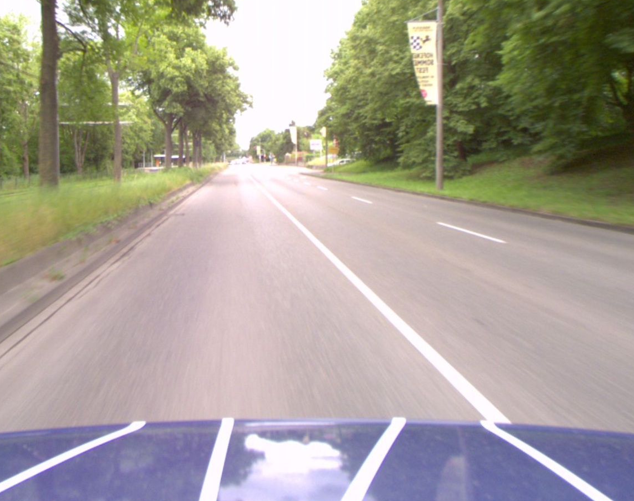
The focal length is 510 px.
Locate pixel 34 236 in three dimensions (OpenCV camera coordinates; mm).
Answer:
(-3937, -151, 6541)

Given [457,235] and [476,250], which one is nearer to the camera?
[476,250]

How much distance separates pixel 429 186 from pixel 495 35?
10923 millimetres

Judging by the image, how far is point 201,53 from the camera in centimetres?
3024

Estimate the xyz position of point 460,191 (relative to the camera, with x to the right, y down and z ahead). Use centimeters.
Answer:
(622, -276, 2421)

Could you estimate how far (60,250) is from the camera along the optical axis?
7.13 metres

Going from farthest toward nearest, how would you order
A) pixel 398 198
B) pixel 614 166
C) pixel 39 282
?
1. pixel 398 198
2. pixel 614 166
3. pixel 39 282

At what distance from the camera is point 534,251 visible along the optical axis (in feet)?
32.9

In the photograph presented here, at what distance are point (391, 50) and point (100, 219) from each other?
22260 mm

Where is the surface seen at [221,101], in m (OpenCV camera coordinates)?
(-6.43, -9.85, 32.31)

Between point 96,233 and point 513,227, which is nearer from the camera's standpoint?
point 96,233

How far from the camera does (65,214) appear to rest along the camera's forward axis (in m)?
8.06

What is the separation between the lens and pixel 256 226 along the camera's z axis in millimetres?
13367

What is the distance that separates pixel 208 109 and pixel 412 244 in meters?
30.2

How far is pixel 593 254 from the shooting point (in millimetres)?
10187

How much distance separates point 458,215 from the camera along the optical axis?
53.8 feet

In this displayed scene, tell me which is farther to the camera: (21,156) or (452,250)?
(21,156)

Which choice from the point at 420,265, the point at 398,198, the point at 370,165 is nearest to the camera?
the point at 420,265

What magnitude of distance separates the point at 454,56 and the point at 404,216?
13854mm

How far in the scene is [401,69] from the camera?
87.6ft

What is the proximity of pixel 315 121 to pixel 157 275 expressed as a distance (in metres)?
53.3

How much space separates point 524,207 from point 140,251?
456 inches

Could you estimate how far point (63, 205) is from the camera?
27.7ft
